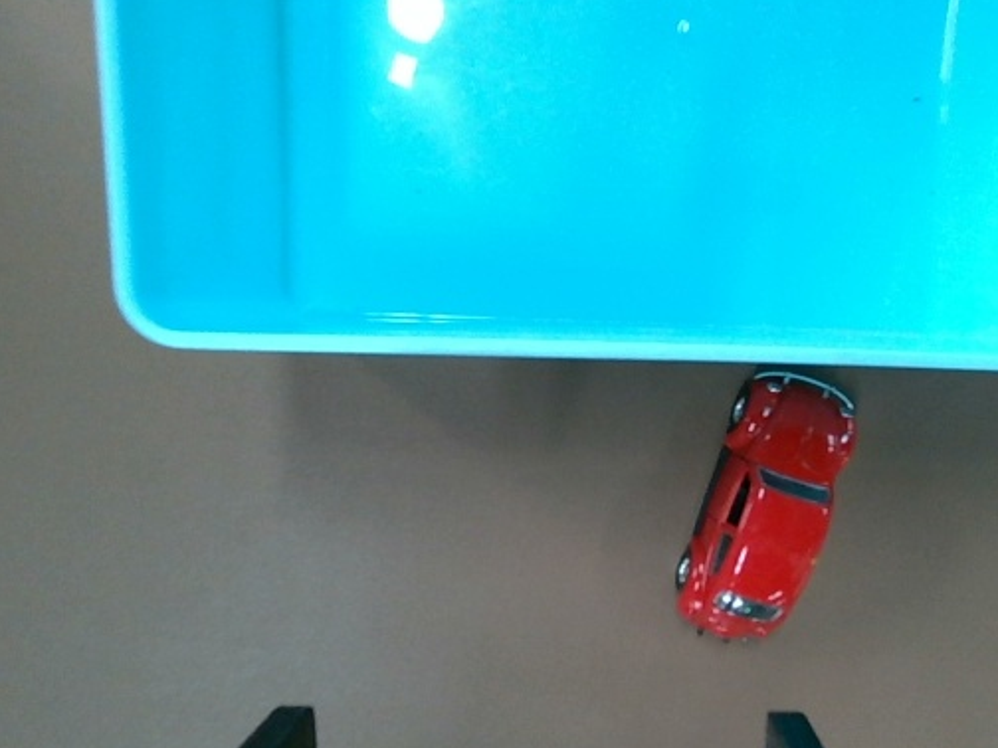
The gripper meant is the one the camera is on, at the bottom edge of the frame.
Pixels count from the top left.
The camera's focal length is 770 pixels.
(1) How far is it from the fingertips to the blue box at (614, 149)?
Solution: 0.191 m
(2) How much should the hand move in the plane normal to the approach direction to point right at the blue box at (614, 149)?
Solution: right: 0.017 m, up: 0.150 m
